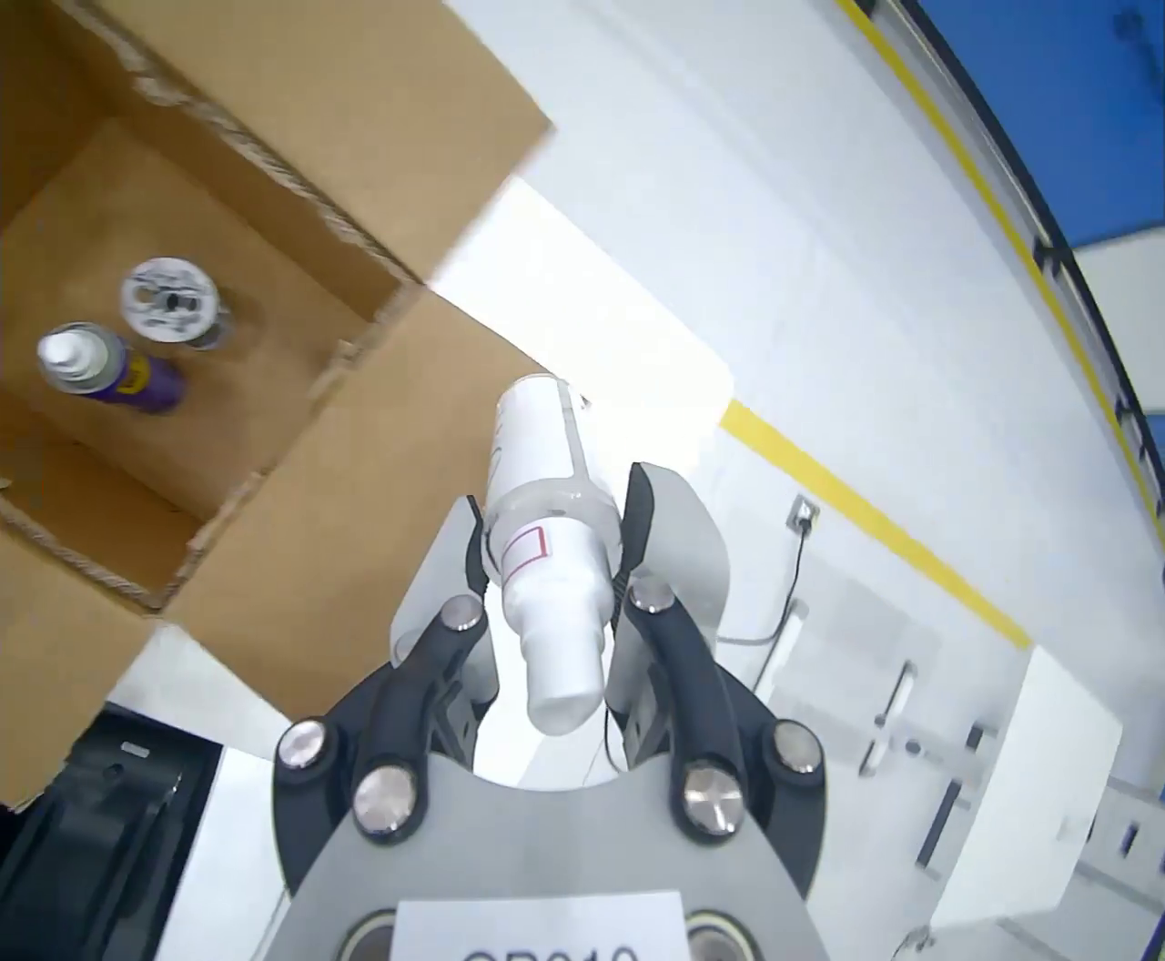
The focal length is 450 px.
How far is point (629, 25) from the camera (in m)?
1.115
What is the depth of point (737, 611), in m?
1.260
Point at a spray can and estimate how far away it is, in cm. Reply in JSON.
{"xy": [83, 359], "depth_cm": 24.1}
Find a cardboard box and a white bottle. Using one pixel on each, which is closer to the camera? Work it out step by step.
Cardboard box: pixel (313, 151), depth ≈ 23.1 cm
White bottle: pixel (552, 545), depth ≈ 10.5 cm
Compare the depths: 10.5 < 23.1
Closer: white bottle
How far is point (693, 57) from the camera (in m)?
1.187
